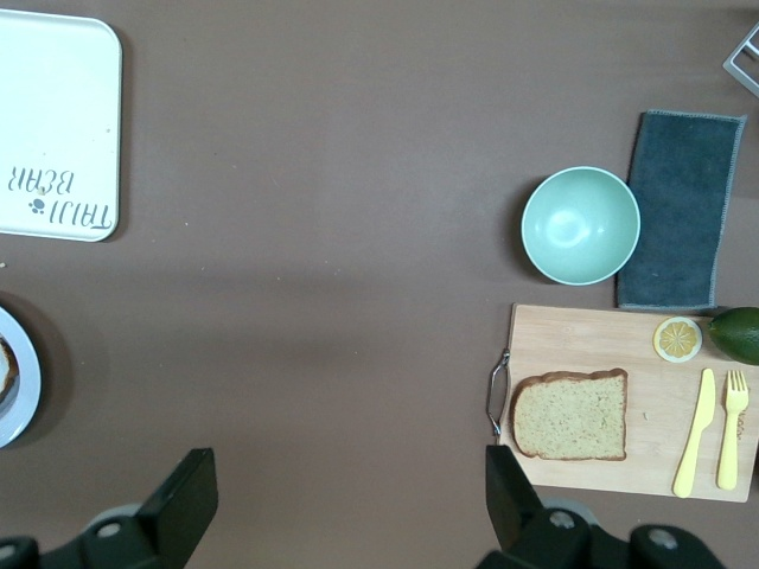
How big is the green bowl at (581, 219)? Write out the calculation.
Physical span ≈ 13.4 cm
Edge pixels: (581, 167), (581, 285)
Span in pixels = 285 - 167 = 118 px
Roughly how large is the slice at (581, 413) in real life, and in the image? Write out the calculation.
Physical span ≈ 13.7 cm
Edge pixels: (511, 412), (624, 415)
Span in pixels = √((624 - 511)² + (415 - 412)²) = 113 px
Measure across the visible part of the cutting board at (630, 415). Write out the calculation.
Physical span ≈ 23.7 cm
Edge pixels: (624, 491), (639, 313)
Span in pixels = √((639 - 624)² + (491 - 313)²) = 179 px
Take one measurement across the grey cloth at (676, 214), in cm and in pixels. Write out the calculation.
Physical span ≈ 23.7 cm
Edge pixels: (661, 310), (692, 114)
Span in pixels = √((692 - 661)² + (310 - 114)²) = 198 px
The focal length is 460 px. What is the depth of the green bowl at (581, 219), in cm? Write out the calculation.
Depth = focal length · physical span / span in pixels = 460 · 13.4 / 118 = 52.2 cm
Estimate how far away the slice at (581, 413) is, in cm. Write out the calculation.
Depth = focal length · physical span / span in pixels = 460 · 13.7 / 113 = 55.8 cm
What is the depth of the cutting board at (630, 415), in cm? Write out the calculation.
Depth = focal length · physical span / span in pixels = 460 · 23.7 / 179 = 60.9 cm
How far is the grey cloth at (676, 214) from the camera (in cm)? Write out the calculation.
Depth = focal length · physical span / span in pixels = 460 · 23.7 / 198 = 55.1 cm
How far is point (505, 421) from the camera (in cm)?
59.0
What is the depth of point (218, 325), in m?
0.593
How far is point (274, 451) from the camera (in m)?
0.611
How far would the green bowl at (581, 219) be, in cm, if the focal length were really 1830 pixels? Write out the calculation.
Depth = focal length · physical span / span in pixels = 1830 · 13.4 / 118 = 207.8 cm
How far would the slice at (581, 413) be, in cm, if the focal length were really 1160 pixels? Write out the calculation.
Depth = focal length · physical span / span in pixels = 1160 · 13.7 / 113 = 140.6 cm
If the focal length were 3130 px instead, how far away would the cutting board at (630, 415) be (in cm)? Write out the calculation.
Depth = focal length · physical span / span in pixels = 3130 · 23.7 / 179 = 414.4 cm
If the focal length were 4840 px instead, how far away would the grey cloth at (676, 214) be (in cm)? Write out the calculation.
Depth = focal length · physical span / span in pixels = 4840 · 23.7 / 198 = 579.3 cm
